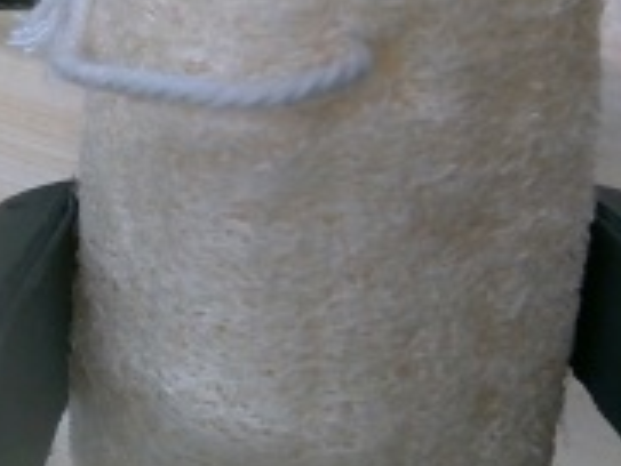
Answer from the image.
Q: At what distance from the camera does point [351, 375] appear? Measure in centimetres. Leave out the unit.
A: 7.3
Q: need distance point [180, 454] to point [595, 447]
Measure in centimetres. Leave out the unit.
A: 15.3
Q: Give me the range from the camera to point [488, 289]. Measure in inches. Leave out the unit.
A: 2.9
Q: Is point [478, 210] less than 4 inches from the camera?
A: yep
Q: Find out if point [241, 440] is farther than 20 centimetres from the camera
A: nope
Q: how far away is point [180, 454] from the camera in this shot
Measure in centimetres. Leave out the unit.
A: 7.8
